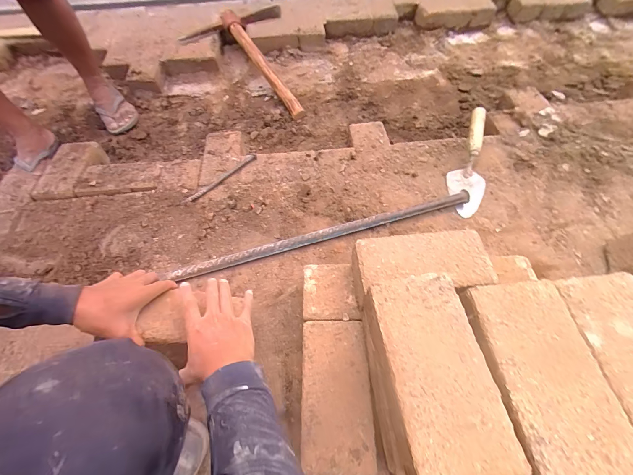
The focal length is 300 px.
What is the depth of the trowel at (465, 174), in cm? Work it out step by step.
Edges: (471, 112), (471, 216)
Actual size ≈ 26.4 cm
Apparent size = 216 − 112 = 104 px
Distance = focal length × actual size ÷ apparent size = 300 × 26.4 ÷ 104 = 76.2 cm
